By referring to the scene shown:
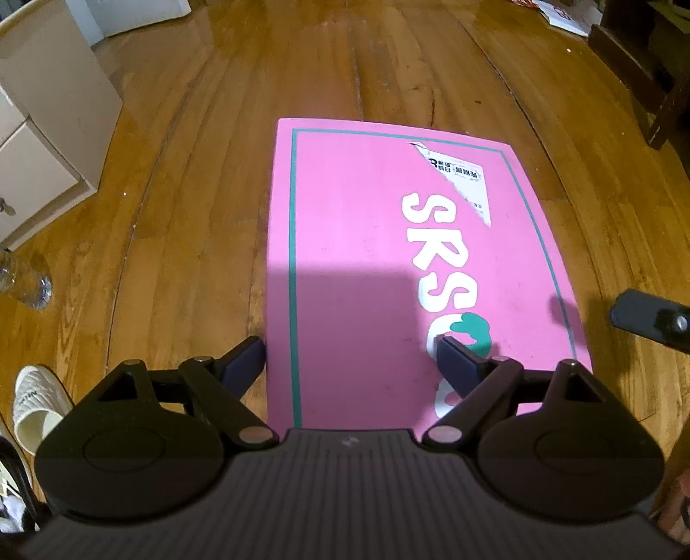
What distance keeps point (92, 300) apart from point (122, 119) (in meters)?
0.419

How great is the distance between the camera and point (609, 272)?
0.287 meters

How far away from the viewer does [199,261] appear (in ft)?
1.087

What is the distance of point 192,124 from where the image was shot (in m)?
0.440

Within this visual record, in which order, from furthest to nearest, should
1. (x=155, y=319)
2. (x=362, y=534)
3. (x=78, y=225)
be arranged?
1. (x=78, y=225)
2. (x=155, y=319)
3. (x=362, y=534)

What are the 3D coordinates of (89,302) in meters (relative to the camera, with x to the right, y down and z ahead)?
(-0.346, 0.039, 0.323)

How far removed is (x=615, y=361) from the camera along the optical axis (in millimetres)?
246

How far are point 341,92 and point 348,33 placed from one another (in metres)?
0.237

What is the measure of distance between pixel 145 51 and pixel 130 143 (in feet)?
1.828

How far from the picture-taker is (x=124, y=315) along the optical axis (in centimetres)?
31.2

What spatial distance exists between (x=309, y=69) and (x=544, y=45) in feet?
1.842

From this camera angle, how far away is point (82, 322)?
12.29 inches

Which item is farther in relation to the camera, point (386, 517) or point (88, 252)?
point (88, 252)

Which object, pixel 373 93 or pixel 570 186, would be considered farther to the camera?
pixel 373 93

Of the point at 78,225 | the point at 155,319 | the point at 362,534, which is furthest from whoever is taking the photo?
the point at 78,225

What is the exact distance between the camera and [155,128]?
0.453m

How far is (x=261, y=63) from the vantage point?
1.636 feet

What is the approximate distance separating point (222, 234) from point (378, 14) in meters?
0.638

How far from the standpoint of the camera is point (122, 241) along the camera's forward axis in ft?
1.170

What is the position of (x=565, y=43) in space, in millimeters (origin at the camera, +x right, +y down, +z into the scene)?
(552, -593, 531)

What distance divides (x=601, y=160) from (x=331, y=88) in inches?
16.92

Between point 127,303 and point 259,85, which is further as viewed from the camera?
point 259,85

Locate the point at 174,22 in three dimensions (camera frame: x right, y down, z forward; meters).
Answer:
(-0.633, -0.900, 0.762)
